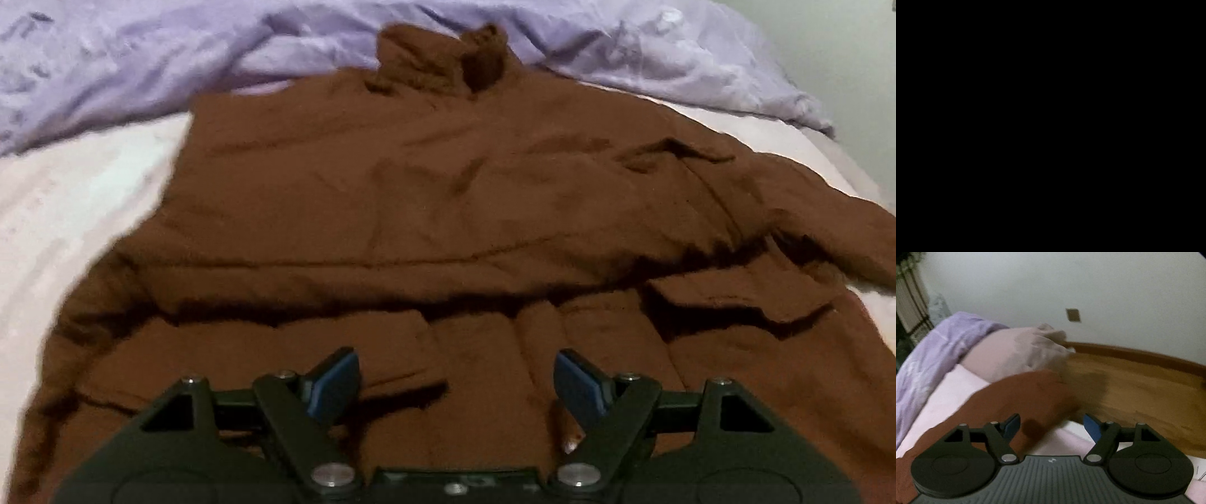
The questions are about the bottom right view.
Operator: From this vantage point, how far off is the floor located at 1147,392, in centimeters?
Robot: About 62.5 cm
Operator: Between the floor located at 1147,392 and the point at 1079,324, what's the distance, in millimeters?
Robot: About 549 mm
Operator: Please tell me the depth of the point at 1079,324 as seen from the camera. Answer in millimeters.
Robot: About 815 mm
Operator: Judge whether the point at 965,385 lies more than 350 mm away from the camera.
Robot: No
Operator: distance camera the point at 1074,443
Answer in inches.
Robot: About 5.5 in
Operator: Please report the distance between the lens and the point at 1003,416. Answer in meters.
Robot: About 0.164 m
